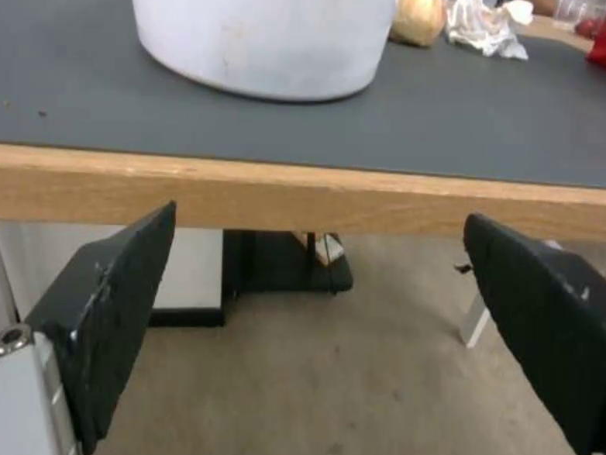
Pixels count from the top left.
### I'd like the distance from the camera to the spot at pixel 10,117. Give it in millimetres.
175

### I'd like the distance from the camera to the spot at pixel 600,294. Give it in millimetres.
84

### I'd like the distance from the camera to the spot at pixel 13,387. Give it in millimetres.
64

